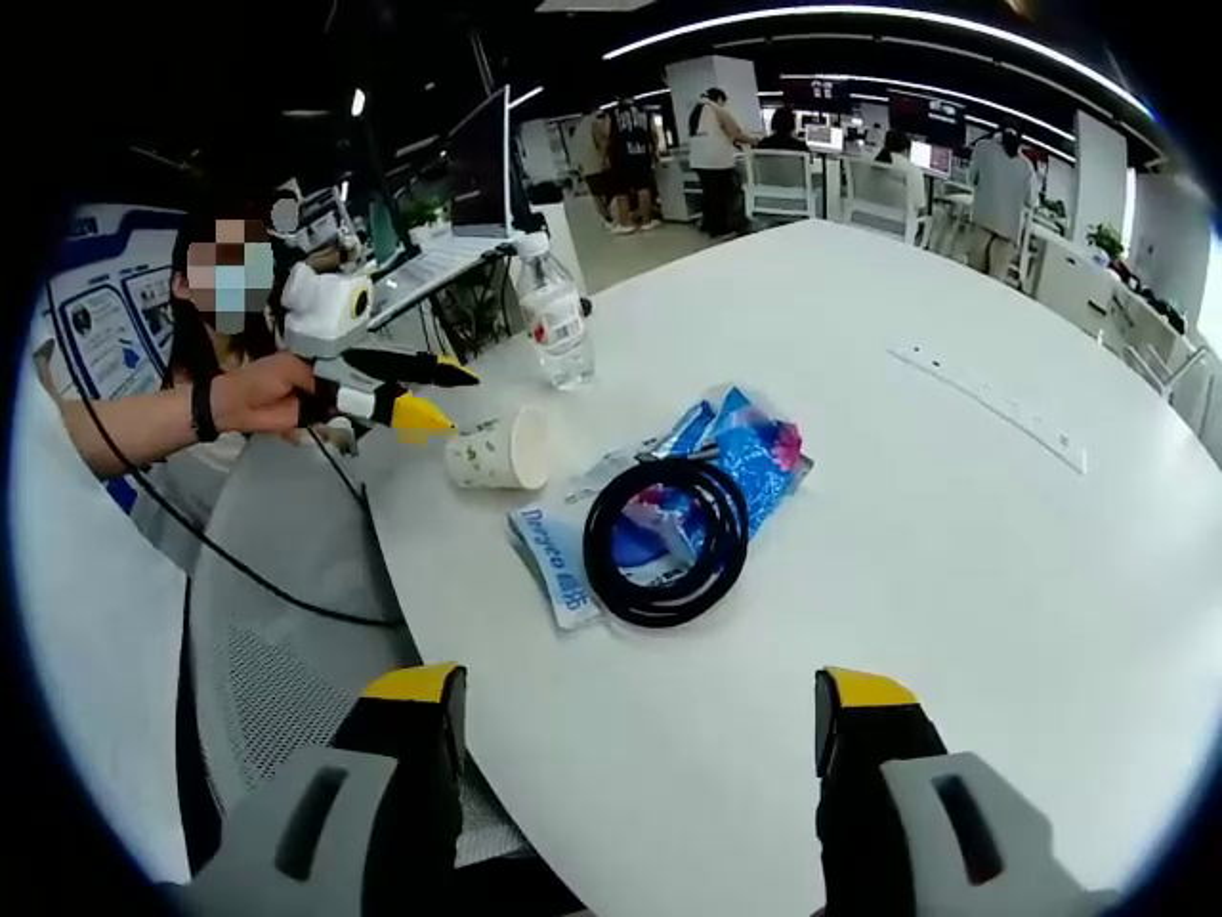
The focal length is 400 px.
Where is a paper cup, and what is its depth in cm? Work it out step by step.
Position in the image: (503, 453)
Opposite edges: (497, 419), (497, 486)
Size in pixels = 486 - 419 = 67 px
True size: about 5.6 cm
Depth = focal length * true size / size in pixels = 400 * 5.6 / 67 = 33.4 cm
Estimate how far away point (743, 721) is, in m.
0.198
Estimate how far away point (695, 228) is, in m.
3.325
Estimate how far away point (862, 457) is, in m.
0.308
